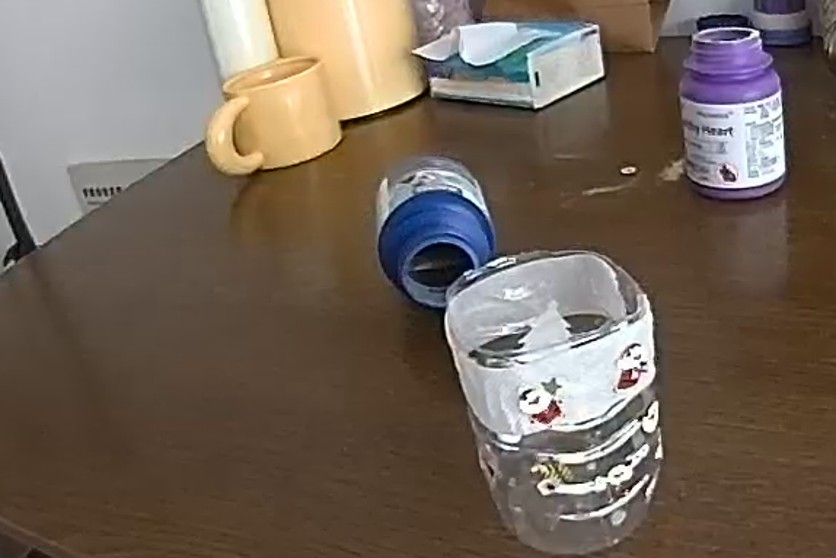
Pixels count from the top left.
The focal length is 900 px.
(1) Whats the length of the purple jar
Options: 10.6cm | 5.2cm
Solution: 10.6cm
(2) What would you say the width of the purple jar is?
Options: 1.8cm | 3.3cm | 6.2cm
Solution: 6.2cm
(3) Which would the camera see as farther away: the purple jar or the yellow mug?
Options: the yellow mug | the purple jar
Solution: the yellow mug
